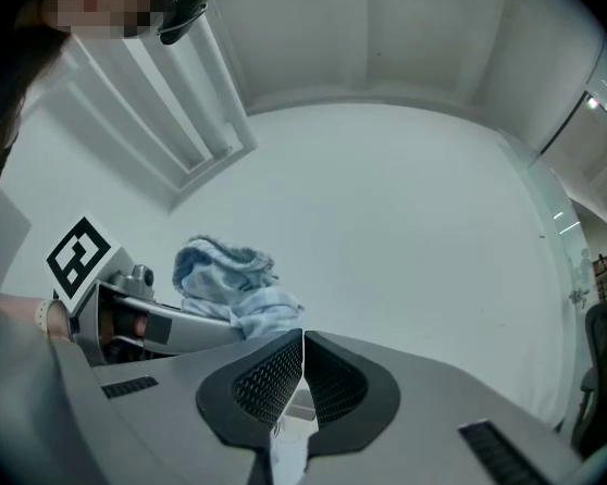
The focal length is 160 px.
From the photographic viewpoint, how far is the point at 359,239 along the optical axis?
592mm

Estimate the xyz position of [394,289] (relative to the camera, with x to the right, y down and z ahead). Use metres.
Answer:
(0.308, 0.159, 0.504)

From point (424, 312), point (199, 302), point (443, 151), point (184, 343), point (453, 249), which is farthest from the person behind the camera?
point (443, 151)

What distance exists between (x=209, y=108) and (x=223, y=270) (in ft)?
3.531

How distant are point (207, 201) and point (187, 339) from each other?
0.891 meters

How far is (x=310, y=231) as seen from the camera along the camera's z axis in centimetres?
63.6

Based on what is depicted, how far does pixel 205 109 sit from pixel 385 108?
120.4 centimetres

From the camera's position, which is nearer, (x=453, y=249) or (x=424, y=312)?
(x=424, y=312)

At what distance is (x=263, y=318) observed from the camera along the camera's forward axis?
0.389 ft

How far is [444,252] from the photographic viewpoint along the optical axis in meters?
0.518

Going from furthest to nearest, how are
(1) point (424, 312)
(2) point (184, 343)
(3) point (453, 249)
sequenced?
(3) point (453, 249) → (1) point (424, 312) → (2) point (184, 343)

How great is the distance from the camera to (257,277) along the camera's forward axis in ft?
0.438

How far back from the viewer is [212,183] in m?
0.869

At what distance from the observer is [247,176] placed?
2.721 feet

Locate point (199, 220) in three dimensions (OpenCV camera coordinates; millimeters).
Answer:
(-539, -119, 771)

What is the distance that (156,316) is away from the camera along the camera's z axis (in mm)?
89

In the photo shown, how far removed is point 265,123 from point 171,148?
0.678 meters

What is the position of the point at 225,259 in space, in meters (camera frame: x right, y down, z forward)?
(-0.063, 0.013, 0.125)

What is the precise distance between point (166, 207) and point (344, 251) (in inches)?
42.01

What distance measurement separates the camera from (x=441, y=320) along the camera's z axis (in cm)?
43.2

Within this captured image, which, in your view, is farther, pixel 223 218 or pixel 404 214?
pixel 223 218

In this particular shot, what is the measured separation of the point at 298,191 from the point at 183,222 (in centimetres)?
65.6

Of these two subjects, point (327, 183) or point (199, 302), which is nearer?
point (199, 302)
